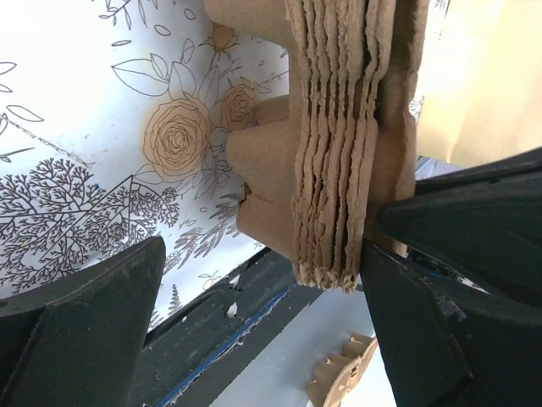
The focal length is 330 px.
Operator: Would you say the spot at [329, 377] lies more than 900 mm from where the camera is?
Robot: no
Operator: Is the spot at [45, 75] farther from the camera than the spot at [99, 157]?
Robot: no
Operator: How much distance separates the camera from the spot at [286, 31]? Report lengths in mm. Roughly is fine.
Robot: 114
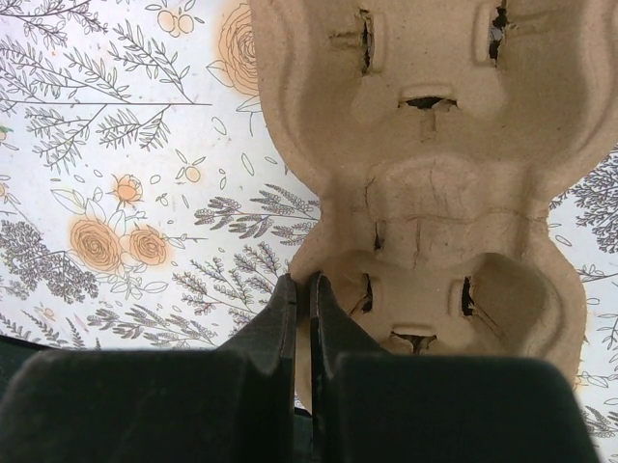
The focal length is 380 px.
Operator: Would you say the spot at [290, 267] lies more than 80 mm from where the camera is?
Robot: yes
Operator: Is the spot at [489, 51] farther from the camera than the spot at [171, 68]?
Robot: no
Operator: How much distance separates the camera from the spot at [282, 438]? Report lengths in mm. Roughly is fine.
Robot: 66
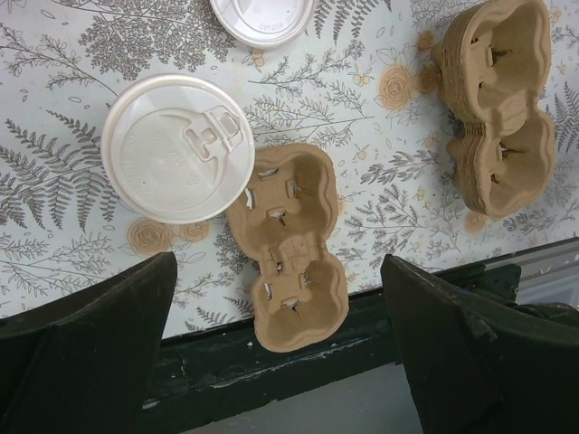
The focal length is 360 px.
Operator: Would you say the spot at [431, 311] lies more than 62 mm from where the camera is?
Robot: yes
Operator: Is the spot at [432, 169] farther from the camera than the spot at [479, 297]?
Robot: yes
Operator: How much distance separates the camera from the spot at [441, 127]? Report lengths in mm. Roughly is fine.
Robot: 405
